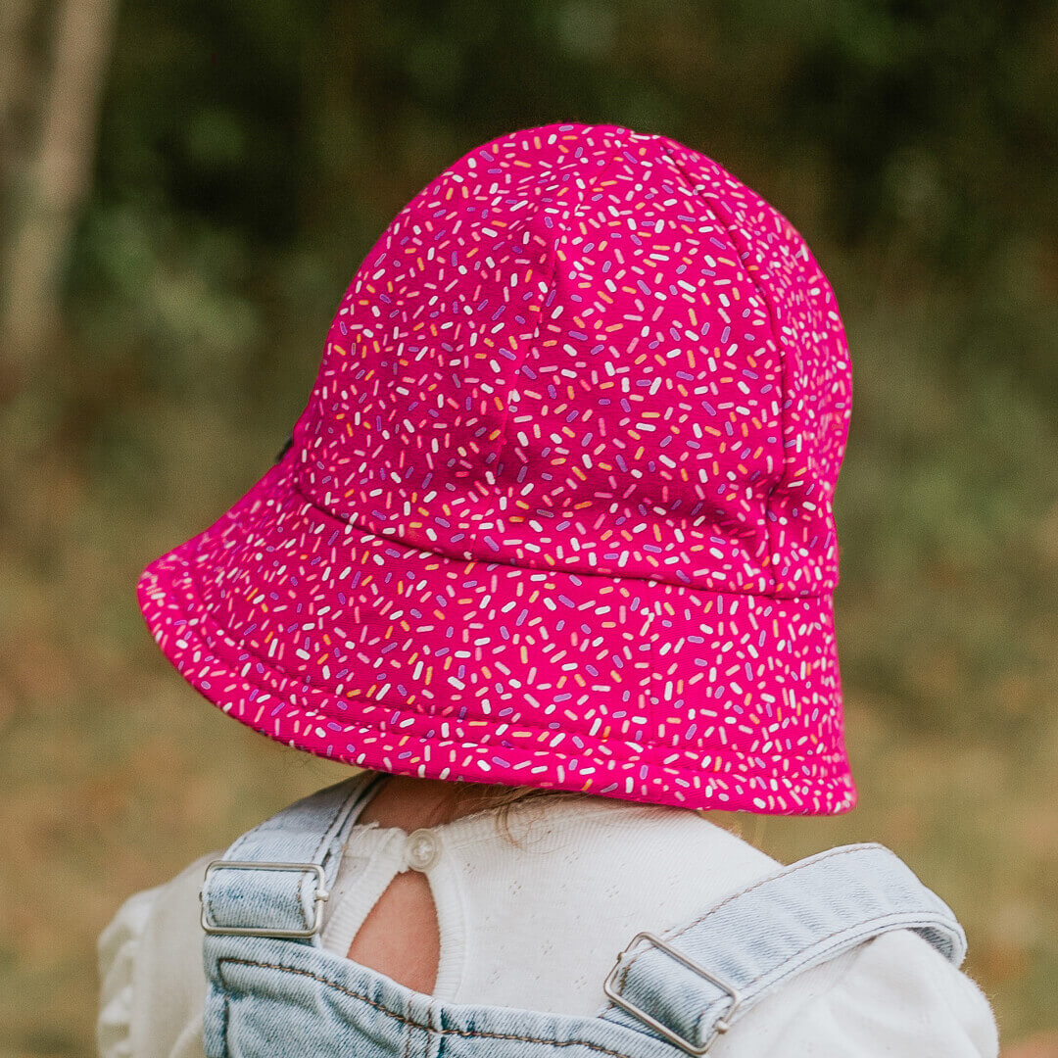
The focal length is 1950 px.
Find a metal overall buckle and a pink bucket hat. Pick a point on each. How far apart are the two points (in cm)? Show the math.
Metal overall buckle: pixel (260, 929), depth ≈ 62.7 cm
Pink bucket hat: pixel (552, 494), depth ≈ 61.7 cm
Gap in the image plane ≈ 16.9 cm
Depth gap = 62.7 − 61.7 = 1.0 cm
Total distance = √(gap in the image plane² + depth gap²) = √(16.9² + 1.0²) = 16.9 cm
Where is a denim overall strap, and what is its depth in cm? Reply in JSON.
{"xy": [282, 867], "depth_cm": 63.4}
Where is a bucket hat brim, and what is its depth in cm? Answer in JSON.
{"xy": [503, 662], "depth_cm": 60.9}
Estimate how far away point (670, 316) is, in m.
0.62
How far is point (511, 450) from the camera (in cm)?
61.7
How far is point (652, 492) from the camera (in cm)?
61.8
